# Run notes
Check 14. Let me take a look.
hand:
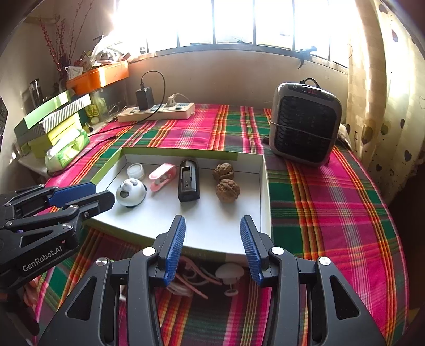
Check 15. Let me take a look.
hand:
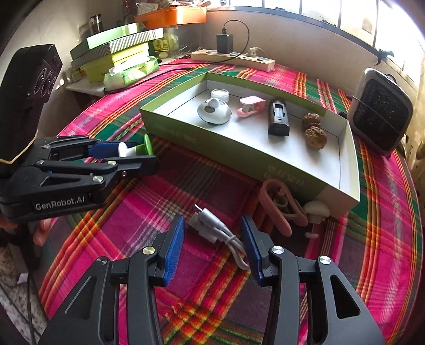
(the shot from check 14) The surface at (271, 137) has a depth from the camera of 0.262 meters.
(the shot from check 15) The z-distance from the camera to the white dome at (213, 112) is 0.186 meters.
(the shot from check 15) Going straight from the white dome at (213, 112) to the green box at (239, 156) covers 0.081 meters.
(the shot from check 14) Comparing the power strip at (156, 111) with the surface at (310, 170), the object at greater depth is the power strip at (156, 111).
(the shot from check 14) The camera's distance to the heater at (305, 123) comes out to 0.211 meters.
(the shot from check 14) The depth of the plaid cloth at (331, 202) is 0.195 meters.
